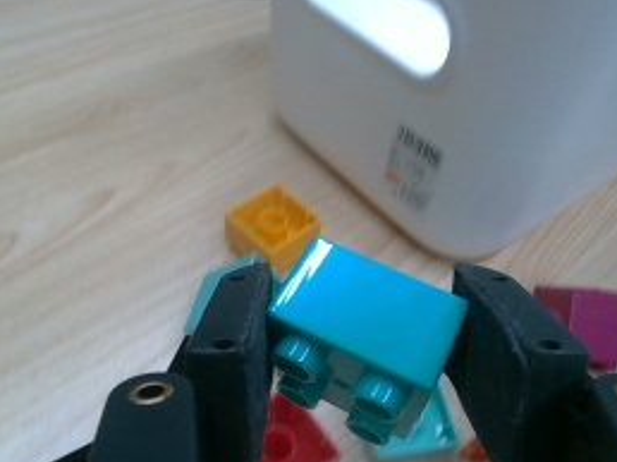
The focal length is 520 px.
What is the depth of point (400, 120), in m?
0.215
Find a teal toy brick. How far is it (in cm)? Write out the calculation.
Position in the image: (364, 324)
Edge pixels: (270, 306), (437, 379)
Span in pixels = sqrt((437 - 270)**2 + (379 - 306)**2) = 182 px
True span ~ 3.1 cm
Distance = focal length * true span / span in pixels = 520 * 3.1 / 182 = 8.9 cm
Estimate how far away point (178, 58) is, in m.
0.342
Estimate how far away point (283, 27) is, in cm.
25.0
